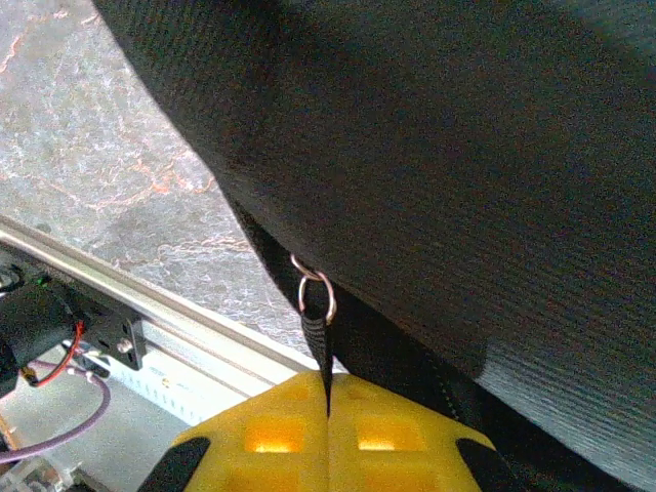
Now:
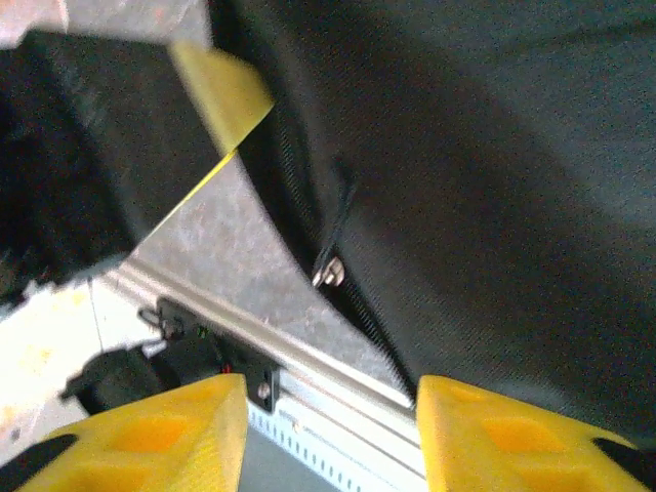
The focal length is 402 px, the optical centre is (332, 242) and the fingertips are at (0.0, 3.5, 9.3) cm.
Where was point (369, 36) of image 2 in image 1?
out of view
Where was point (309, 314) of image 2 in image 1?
[161, 253]
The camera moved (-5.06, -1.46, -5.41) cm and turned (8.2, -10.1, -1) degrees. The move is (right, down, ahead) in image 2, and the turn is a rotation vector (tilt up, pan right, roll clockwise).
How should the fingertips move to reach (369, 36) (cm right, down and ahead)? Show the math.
Match in image 1: out of view, so can't triangulate
Depth ≈ 13.3 cm
Right of the camera = (x - centre x) * depth / focal length = (369 - 332) * 13.3 / 402 = 1.2 cm
Down from the camera = (y - centre y) * depth / focal length = (36 - 242) * 13.3 / 402 = -6.8 cm
Offset = (right, down, depth) - fingertips = (1.2, -6.8, 13.3) - (0.0, 3.5, 9.3) = (1.2, -10.3, 4.0) cm
Between the fingers? no
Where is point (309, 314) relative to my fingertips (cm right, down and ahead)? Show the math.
Match in image 1: (161, 253)
Lens distortion: small
Corrected for the turn = (161, 253) rotated by (-8.2, 10.1, 1) degrees = (237, 307)
Disparity in x = 237 - 309 = -72 px
Pixels from centre = 237 - 332 = -95 px
Depth = (focal length * move right - pixels from centre * move ahead) / disparity = (402 * (-5.06) - (-95) * (-5.41)) / (-72) = (-2034.12 - 513.95) / (-72) = -2548.07 / (-72) = 35.4 cm
Right of the camera = (x - centre x) * depth / focal length = (309 - 332) * 35.4 / 402 = -2.0 cm
Down from the camera = (y - centre y) * depth / focal length = (314 - 242) * 35.4 / 402 = 6.3 cm
Offset = (right, down, depth) - fingertips = (-2.0, 6.3, 35.4) - (0.0, 3.5, 9.3) = (-2.0, 2.8, 26.1) cm
Between the fingers? no
